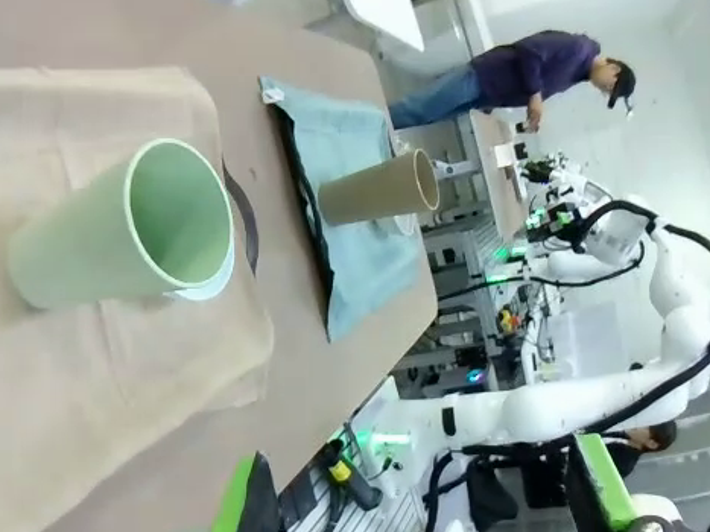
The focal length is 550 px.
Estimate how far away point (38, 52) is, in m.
0.379
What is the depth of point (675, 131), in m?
4.864
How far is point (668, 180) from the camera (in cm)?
500.1
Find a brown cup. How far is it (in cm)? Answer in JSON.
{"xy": [400, 186], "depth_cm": 73.3}
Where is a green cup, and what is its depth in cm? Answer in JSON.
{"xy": [157, 202], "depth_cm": 33.5}
